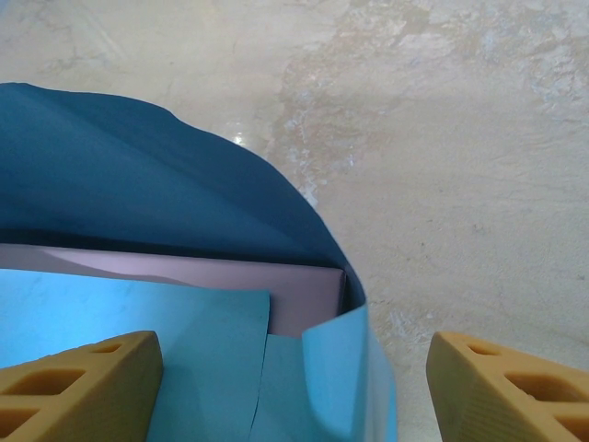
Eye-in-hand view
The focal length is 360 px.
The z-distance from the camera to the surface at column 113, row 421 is 7.2 cm.
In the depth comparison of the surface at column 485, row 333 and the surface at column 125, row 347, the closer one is the surface at column 125, row 347.
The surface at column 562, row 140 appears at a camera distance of 23.3 cm.
